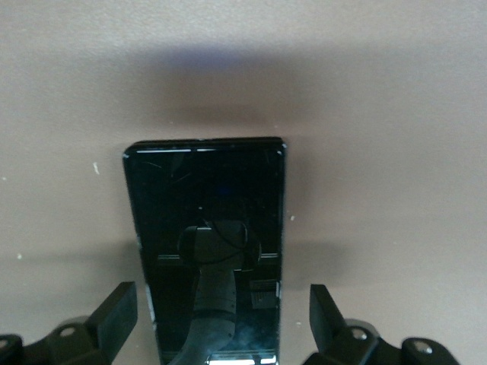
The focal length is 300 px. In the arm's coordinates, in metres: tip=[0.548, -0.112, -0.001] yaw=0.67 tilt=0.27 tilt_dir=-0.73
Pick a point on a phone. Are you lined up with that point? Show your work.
Phone: at (205, 220)
Going straight down, the gripper lands at: (226, 290)
Offset right in the image ≈ -0.008 m
Offset up in the image ≈ 0.050 m
Image right, in the arm's axes = (cos(yaw), sin(yaw)) = (cos(0.67), sin(0.67)) = (0.784, 0.621)
Image up, in the arm's axes = (-sin(yaw), cos(yaw)) = (-0.621, 0.784)
Move = offset right × image right + offset up × image up = -0.008 × (0.784, 0.621) + 0.050 × (-0.621, 0.784) = (-0.037, 0.034) m
New position = tip + move = (0.548, -0.112) + (-0.037, 0.034) = (0.511, -0.078) m
Length of the move = √((-0.037)² + 0.034²) = 0.050 m
Lined up (within 0.02 m)? 0.050 ≥ 0.02, so no
